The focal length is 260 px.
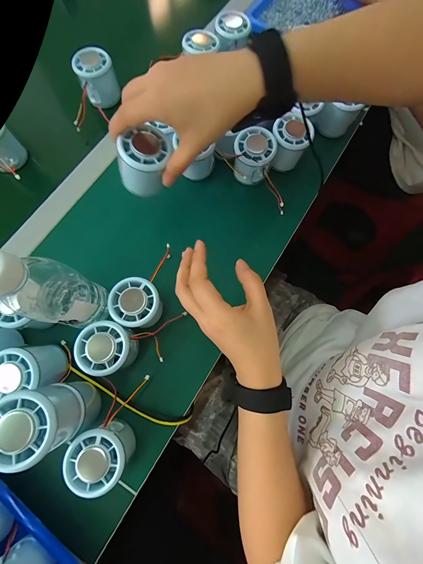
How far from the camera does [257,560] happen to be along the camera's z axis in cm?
25.7

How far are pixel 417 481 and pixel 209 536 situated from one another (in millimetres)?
675

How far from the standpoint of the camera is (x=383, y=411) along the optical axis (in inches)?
9.47

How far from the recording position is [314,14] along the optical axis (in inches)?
19.77

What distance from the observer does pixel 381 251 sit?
84.2cm

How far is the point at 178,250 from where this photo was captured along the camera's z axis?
0.45 meters

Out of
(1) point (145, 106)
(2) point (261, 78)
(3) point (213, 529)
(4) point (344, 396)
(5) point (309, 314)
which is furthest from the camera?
(3) point (213, 529)

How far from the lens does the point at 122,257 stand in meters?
0.43

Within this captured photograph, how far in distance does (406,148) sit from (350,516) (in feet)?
2.12

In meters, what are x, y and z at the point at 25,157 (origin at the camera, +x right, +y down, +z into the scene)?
(-0.296, -0.199, 0.414)

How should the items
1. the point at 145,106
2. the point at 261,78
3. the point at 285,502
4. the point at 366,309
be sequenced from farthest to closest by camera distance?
the point at 366,309, the point at 285,502, the point at 145,106, the point at 261,78

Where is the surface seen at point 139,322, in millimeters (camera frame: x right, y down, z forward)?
(-80, 45, 290)

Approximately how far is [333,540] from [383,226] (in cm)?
83.6

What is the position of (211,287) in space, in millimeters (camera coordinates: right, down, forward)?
(0, 5, 245)

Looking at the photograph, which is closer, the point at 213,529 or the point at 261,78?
the point at 261,78

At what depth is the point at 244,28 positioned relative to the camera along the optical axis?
41.5 cm

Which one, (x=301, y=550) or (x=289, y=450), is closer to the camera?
(x=301, y=550)

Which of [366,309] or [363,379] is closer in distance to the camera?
[363,379]

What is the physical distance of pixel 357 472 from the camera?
217 mm

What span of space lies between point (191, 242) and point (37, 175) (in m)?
0.28

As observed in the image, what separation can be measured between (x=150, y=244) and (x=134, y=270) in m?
0.05

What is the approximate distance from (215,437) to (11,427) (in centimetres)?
35.2

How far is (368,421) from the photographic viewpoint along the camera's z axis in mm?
248
